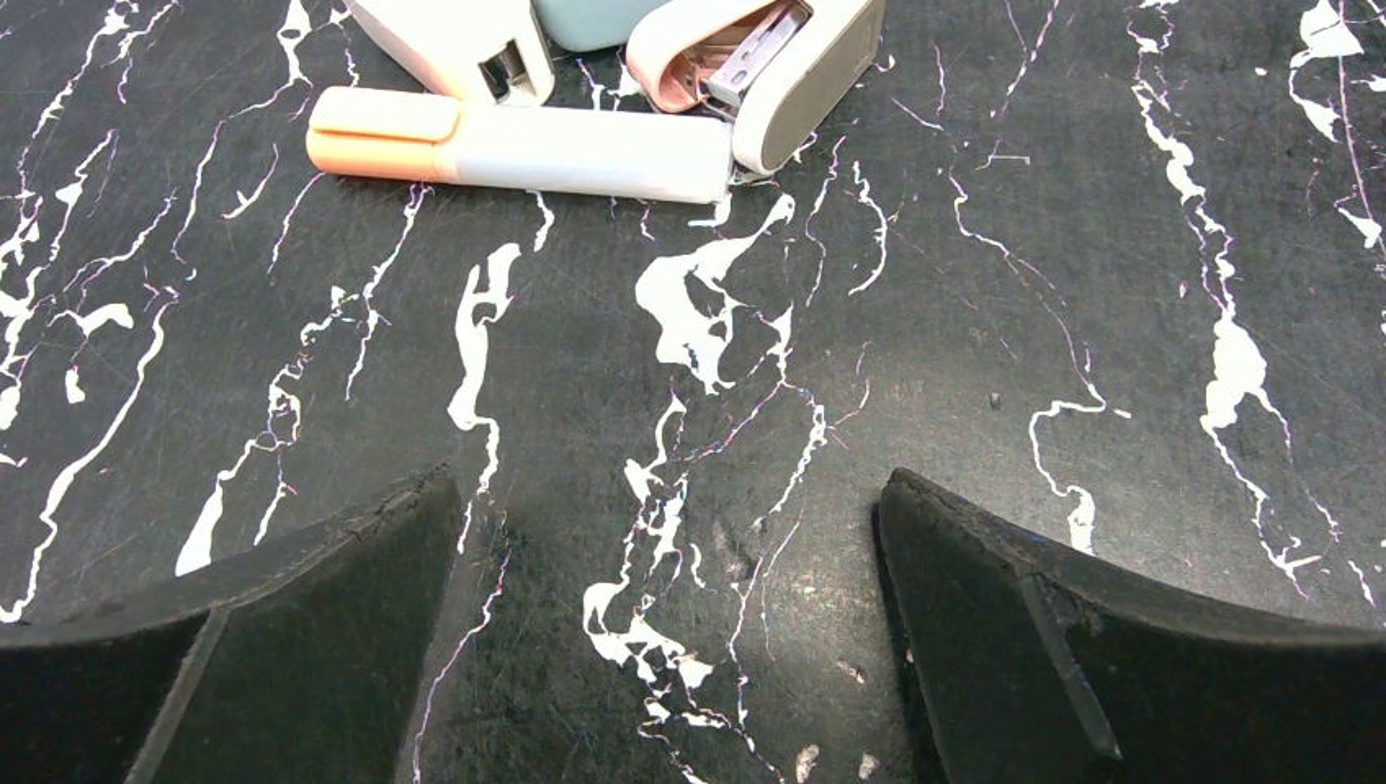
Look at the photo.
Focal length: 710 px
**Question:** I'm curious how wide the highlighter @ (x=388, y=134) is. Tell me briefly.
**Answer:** Probably around 2.2 cm.

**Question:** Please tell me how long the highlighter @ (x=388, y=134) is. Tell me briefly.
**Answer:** 11.3 cm, roughly.

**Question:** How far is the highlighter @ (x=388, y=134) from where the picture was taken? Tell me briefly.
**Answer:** Around 18.5 cm.

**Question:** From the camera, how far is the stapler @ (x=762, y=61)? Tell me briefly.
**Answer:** The stapler @ (x=762, y=61) sits about 17.2 cm away.

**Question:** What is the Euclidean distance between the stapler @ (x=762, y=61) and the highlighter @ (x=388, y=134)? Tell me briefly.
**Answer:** The distance is about 9.9 cm.

